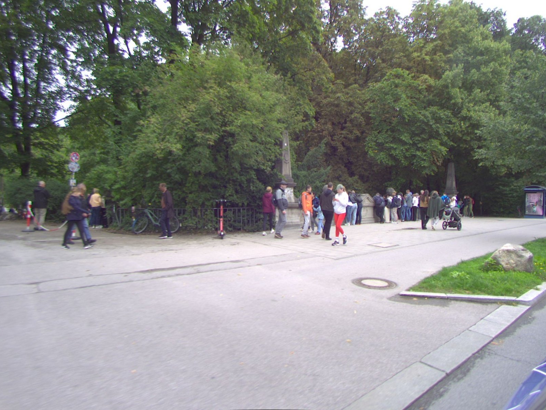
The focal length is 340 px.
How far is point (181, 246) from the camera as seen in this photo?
352 inches

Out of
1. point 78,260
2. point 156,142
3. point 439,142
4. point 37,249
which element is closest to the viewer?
point 78,260

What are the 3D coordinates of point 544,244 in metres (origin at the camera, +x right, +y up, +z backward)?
(8.37, -1.17, -10.47)

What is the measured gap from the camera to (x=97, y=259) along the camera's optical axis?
7.02 meters

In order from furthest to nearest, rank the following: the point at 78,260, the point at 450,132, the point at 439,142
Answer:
the point at 450,132, the point at 439,142, the point at 78,260

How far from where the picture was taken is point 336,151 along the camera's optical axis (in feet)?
91.4

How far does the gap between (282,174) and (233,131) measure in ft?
10.7

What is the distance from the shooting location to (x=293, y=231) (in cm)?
1267

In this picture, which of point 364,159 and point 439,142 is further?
point 364,159

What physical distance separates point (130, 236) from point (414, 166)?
20.3 m

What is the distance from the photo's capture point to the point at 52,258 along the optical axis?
7053 millimetres

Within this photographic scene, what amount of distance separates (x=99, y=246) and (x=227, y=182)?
16.5 ft

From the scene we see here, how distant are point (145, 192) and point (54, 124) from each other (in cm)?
1974

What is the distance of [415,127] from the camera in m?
24.3

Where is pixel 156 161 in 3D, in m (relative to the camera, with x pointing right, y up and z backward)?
(-4.26, 1.53, -12.36)

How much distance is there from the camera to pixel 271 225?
12612 millimetres

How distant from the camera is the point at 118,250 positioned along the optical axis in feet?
26.8

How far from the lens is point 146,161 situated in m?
12.5

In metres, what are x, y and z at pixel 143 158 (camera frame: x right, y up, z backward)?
(-4.51, 1.57, -11.78)

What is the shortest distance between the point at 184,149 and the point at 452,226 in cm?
1277

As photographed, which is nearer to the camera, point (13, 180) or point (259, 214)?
point (259, 214)

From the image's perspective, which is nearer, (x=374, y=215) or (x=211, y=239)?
(x=211, y=239)

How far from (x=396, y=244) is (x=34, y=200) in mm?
12179
